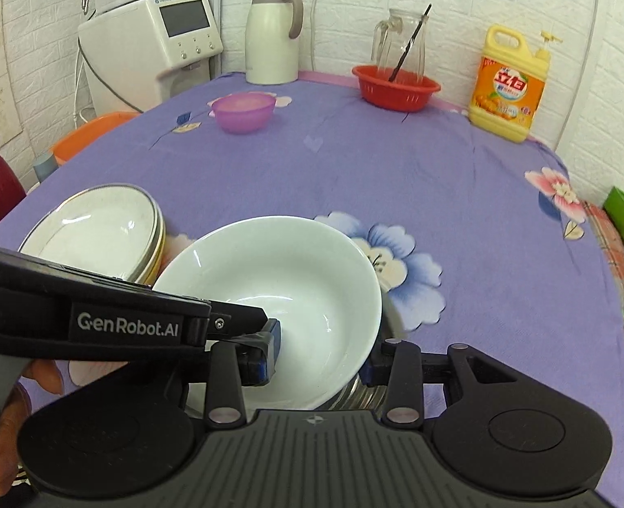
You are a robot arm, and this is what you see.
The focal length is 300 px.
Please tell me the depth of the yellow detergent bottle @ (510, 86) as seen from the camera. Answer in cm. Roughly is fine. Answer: Around 43 cm.
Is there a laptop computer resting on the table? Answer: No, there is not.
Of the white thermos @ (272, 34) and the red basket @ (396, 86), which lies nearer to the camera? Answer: The red basket is closer to the camera.
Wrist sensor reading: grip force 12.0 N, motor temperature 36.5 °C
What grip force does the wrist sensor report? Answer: The reported grip force is 12.0 N.
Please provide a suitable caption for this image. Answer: Gripper grasping a white bowl
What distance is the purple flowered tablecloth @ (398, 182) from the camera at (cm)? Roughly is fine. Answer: The depth is 35 cm.
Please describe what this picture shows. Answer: A black gripper holds a tilted white bowl above a table with a purple floral cloth, on which stand stacked dishes, a pink bowl, a pale thermos, a glass jug in a red container and a yellow pump bottle.
